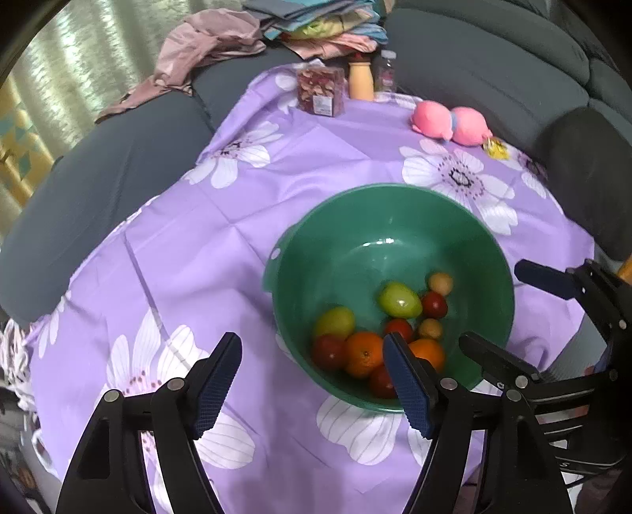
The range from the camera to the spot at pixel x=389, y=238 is 26.4 centimeters.
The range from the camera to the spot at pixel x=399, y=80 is 48.7 centimeters.
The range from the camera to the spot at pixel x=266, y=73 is 39.4 centimeters.
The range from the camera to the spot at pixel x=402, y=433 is 15.5 centimeters.
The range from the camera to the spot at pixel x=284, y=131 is 42.5 centimeters.
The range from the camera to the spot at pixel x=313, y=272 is 24.7 centimeters.
